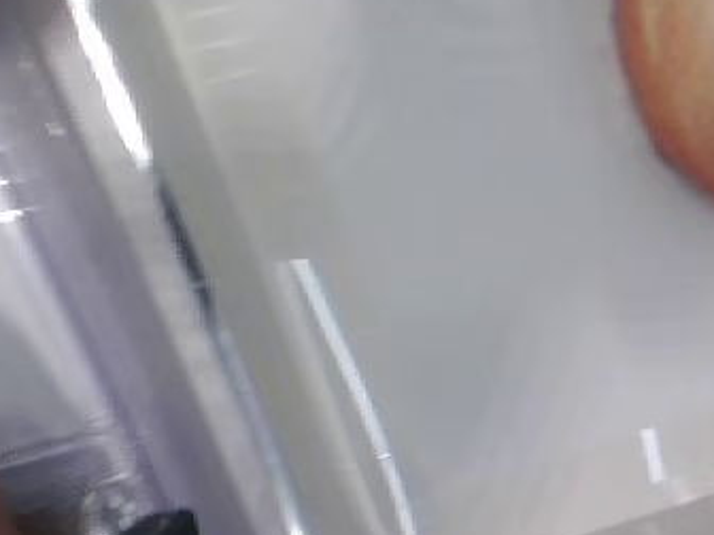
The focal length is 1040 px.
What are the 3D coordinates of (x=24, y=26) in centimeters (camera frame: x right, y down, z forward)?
(-5.9, -4.3, 19.8)

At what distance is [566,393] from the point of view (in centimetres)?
22.9

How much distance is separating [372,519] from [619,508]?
5.8 cm

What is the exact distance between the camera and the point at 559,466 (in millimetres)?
234

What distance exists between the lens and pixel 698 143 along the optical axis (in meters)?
0.20

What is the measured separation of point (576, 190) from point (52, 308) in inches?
4.29

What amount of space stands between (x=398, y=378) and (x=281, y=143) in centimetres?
5.6

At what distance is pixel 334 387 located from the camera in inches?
8.83

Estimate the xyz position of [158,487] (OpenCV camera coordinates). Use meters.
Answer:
(-0.042, 0.047, 0.227)

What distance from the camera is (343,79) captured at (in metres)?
0.20

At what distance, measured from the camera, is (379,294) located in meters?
0.22

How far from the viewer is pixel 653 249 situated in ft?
0.72

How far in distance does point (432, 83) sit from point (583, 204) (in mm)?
41

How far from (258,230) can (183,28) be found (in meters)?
0.04

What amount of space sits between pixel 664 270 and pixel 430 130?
0.199ft

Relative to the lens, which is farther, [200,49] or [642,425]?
[642,425]

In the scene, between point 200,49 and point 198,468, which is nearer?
point 200,49

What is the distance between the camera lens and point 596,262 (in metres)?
0.22

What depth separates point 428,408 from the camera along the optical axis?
0.746ft

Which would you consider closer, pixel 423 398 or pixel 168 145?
pixel 168 145

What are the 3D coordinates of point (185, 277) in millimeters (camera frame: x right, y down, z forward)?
(-34, 2, 215)
